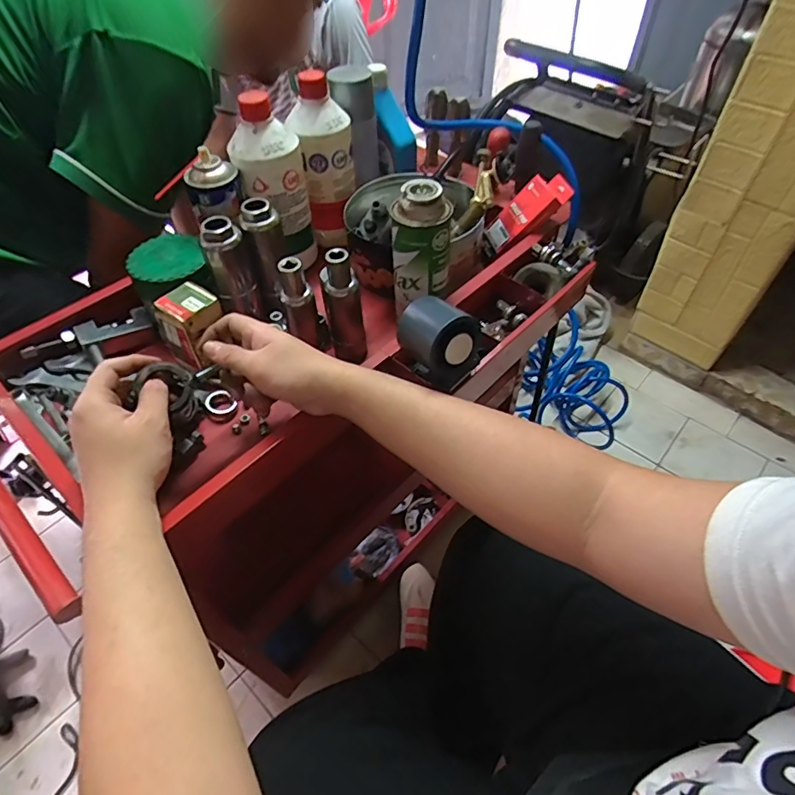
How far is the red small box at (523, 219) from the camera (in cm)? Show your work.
Edges: (487, 242), (565, 178)
True size ≈ 13.7 cm
Size in pixels = √((565 - 487)² + (242 - 178)²) = 101 px
Focal length ≈ 500 px
Distance from the camera = focal length · true size / size in pixels = 500 · 13.7 / 101 = 67.8 cm
